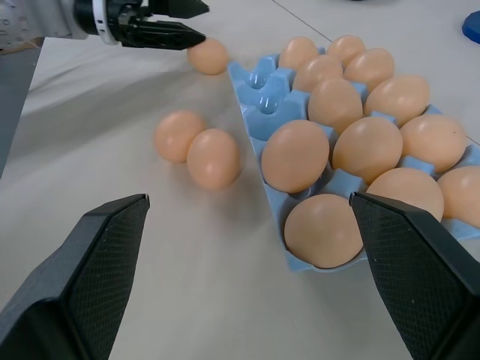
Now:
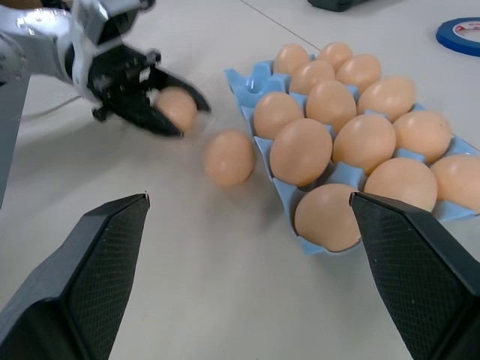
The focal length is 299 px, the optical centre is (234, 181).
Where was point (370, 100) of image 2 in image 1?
[379, 101]
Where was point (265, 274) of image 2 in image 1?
[251, 285]
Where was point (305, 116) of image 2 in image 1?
[306, 116]
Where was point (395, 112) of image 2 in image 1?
[405, 114]
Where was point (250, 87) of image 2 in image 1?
[254, 82]
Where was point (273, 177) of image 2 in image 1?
[265, 182]
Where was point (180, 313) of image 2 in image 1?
[158, 322]
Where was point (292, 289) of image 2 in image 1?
[278, 304]
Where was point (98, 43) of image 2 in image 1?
moved
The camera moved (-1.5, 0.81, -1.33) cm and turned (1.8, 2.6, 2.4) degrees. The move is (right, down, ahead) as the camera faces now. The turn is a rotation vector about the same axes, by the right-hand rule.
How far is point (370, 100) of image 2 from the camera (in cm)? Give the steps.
In image 1: (379, 101)
Lens distortion: small
Corrected for the turn = (379, 101) rotated by (-1.8, -2.6, -2.4) degrees = (358, 107)
Disparity in x = 358 - 370 = -12 px
Pixels from centre = 358 - 234 = 124 px
Depth = (focal length · move right - pixels from centre · move ahead) / disparity = (299 · (-1.5) - 124 · (-1.33)) / (-12) = (-448.5 - (-164.92)) / (-12) = -283.58 / (-12) = 23.6 cm
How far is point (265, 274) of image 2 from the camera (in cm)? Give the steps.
In image 1: (251, 285)
Lens distortion: small
Corrected for the turn = (251, 285) rotated by (-1.8, -2.6, -2.4) degrees = (242, 295)
Disparity in x = 242 - 265 = -23 px
Pixels from centre = 242 - 234 = 8 px
Depth = (focal length · move right - pixels from centre · move ahead) / disparity = (299 · (-1.5) - 8 · (-1.33)) / (-23) = (-448.5 - (-10.64)) / (-23) = -437.86 / (-23) = 19.0 cm
